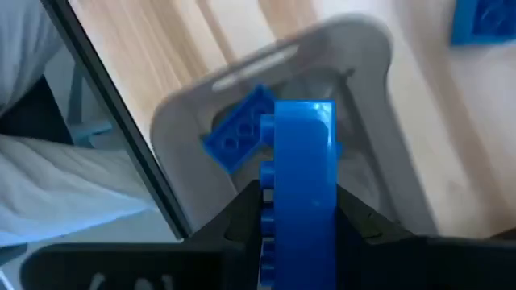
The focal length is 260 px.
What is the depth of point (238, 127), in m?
0.20
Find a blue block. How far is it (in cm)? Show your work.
Position in the image: (231, 143)
Endpoints: (216, 159), (274, 99)
Size in the image = √((274 − 216)² + (159 − 99)²) = 83 px
Real size ≈ 6.4 cm
Depth = focal length × real size / size in the image = 260 × 6.4 / 83 = 20.0 cm
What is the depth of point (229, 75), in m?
0.22
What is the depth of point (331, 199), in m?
0.08
